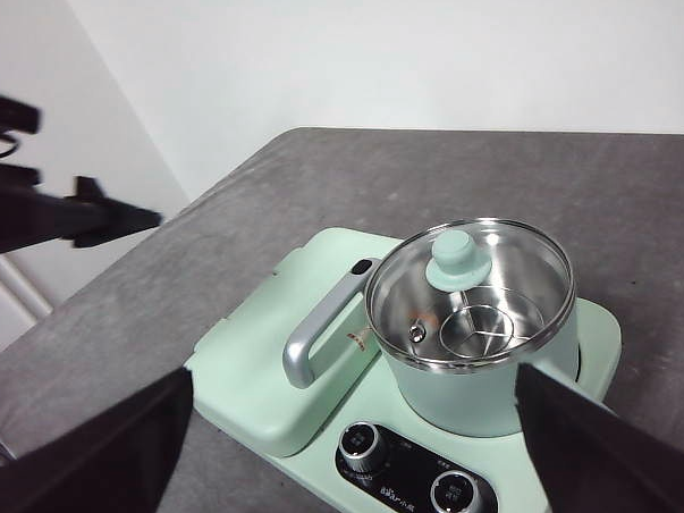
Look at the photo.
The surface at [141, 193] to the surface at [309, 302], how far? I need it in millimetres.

1247

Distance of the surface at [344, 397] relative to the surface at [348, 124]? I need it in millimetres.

713

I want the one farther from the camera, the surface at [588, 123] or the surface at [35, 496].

surface at [588, 123]

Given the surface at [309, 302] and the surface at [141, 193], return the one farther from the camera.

surface at [141, 193]

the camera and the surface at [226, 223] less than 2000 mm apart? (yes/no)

yes

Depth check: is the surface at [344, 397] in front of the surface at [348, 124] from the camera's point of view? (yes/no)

yes

